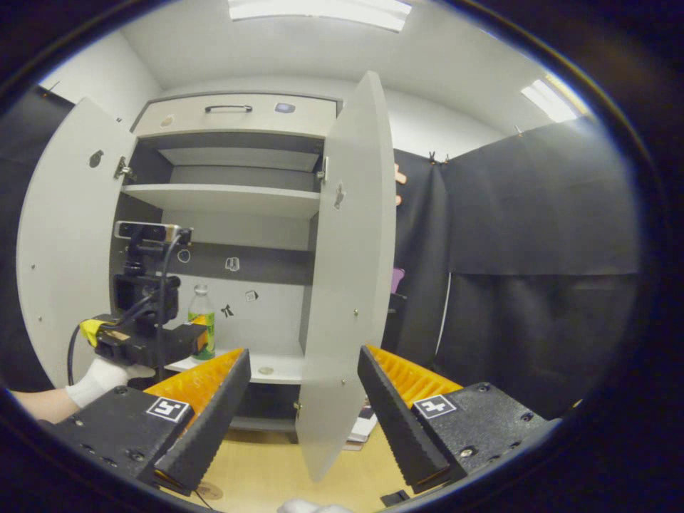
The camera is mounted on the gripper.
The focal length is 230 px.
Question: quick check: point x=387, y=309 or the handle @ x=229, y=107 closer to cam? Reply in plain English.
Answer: Point x=387, y=309, I think.

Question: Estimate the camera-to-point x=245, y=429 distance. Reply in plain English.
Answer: That's 17.7 inches.

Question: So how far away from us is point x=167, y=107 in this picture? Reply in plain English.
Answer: Maybe 13.1 inches.

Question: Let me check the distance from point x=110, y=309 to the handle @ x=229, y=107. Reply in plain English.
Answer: 24.6 inches or so.

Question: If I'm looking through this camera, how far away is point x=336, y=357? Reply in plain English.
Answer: About 10.4 inches from the camera.

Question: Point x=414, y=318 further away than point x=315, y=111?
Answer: yes

